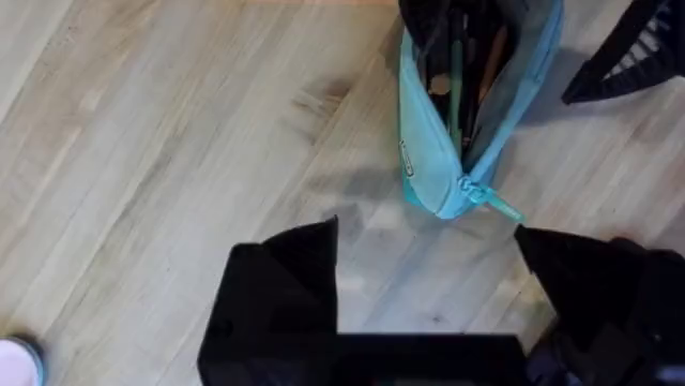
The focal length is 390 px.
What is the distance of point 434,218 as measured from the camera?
39.0 centimetres

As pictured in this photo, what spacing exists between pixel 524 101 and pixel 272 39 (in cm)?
25.7

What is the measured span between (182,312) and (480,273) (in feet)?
1.04

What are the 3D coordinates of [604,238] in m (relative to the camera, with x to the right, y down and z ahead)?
(0.252, 0.040, 0.371)

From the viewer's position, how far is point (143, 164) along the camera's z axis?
0.43 meters

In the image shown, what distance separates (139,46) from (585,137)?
18.57 inches

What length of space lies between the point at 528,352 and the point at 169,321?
1.232 feet

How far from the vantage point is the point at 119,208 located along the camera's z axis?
43.6cm

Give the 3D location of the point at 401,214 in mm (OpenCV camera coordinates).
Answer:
(63, 18, 394)

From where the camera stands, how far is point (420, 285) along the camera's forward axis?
39.3cm

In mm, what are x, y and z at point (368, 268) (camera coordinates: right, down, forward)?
(30, 73, 399)

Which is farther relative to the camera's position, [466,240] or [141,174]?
[141,174]

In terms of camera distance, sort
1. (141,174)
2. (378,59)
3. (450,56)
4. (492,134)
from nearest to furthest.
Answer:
(492,134) → (450,56) → (378,59) → (141,174)

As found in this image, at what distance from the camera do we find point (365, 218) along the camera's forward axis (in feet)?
1.31

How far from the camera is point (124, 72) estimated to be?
1.418 ft

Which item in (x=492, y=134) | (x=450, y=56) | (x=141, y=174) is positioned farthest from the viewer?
(x=141, y=174)

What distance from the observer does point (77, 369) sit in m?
0.45

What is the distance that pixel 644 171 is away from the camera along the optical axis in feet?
1.20

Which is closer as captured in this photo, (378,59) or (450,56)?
(450,56)

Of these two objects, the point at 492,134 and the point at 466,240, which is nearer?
the point at 492,134

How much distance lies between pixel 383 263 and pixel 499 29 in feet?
0.80

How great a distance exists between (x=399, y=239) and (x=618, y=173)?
0.703ft

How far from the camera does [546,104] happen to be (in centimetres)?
37.5
